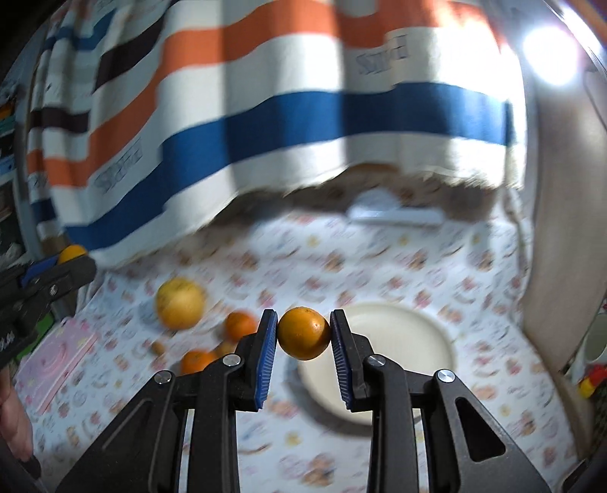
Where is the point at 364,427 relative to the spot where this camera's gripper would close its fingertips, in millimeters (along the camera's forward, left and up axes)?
(59, -63, -143)

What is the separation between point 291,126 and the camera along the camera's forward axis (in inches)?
8.79

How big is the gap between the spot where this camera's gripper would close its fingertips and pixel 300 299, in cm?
25.7

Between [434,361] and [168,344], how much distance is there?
15.45 inches

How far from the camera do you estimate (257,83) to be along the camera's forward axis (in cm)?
21.5

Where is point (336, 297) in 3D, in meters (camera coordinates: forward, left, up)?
(0.376, -0.054, -0.069)

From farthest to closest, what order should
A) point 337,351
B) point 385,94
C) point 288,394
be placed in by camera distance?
point 385,94 → point 288,394 → point 337,351

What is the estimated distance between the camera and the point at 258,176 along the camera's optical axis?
28.8 centimetres

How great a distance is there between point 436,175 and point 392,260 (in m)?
0.152

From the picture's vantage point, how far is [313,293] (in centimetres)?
37.9

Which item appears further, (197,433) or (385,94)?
(385,94)

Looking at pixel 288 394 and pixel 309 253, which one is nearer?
pixel 288 394

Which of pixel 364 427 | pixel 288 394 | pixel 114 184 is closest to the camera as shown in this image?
pixel 364 427

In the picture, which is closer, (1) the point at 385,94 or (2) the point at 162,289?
(1) the point at 385,94

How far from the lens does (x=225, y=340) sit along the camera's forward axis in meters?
0.323

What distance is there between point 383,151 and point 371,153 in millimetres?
19

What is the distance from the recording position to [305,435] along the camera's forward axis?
0.187m

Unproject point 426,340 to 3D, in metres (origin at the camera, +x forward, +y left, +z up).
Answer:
(0.276, -0.172, -0.118)

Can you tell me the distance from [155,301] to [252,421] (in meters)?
0.242

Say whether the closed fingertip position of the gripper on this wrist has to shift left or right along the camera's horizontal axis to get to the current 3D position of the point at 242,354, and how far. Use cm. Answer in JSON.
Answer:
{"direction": "left", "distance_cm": 2.5}

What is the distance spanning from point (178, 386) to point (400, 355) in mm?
277

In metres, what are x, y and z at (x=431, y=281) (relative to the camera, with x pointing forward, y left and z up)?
(0.342, -0.212, -0.043)

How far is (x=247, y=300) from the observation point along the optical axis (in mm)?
394

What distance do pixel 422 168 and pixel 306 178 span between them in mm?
137

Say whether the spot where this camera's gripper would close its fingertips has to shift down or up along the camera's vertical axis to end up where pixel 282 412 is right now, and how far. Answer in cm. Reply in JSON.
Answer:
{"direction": "down", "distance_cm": 13.7}

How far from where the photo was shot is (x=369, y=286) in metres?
0.363

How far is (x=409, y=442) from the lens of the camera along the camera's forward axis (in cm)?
3.9
